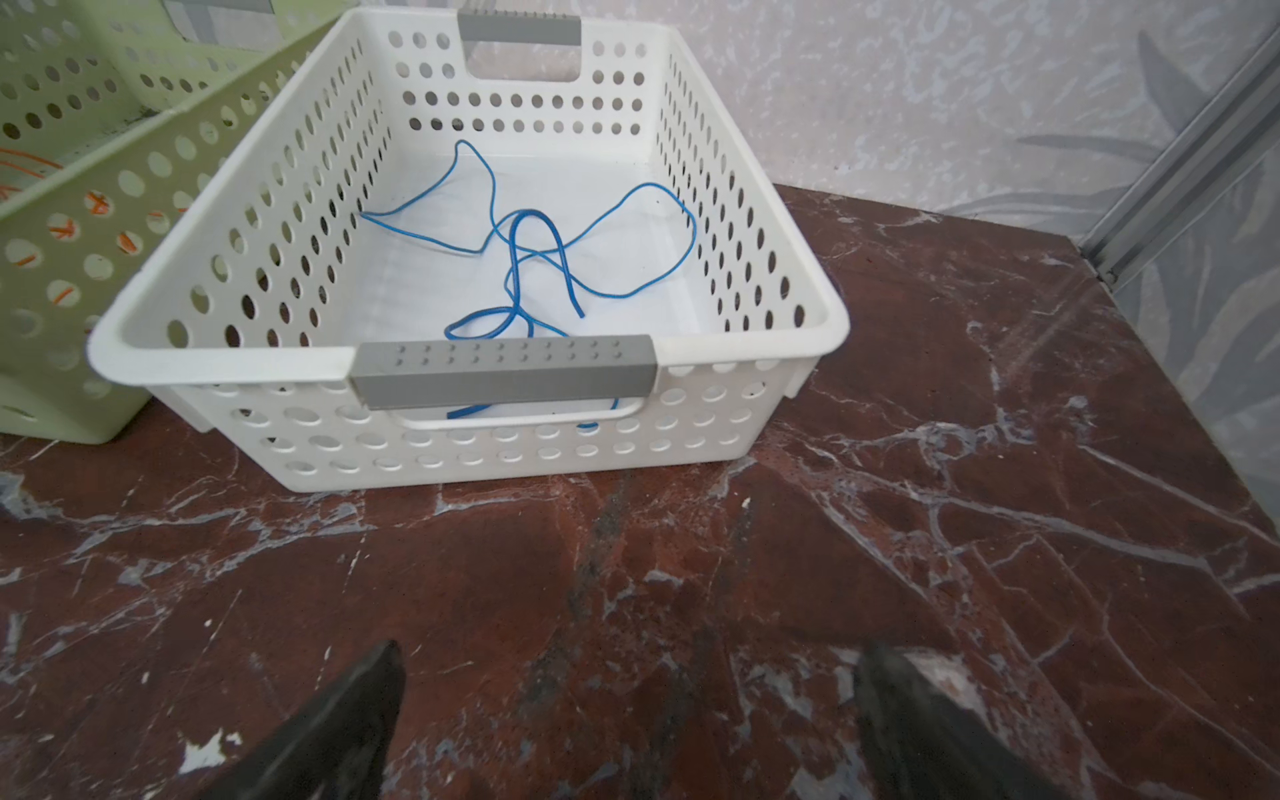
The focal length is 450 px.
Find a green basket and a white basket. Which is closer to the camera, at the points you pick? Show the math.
Green basket: pixel (131, 107), depth ≈ 34.2 cm
White basket: pixel (344, 148), depth ≈ 24.7 cm
Compare the depths: 24.7 < 34.2
Answer: white basket
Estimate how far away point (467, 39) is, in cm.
30.0
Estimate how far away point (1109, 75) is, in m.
0.32
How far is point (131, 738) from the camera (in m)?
0.13
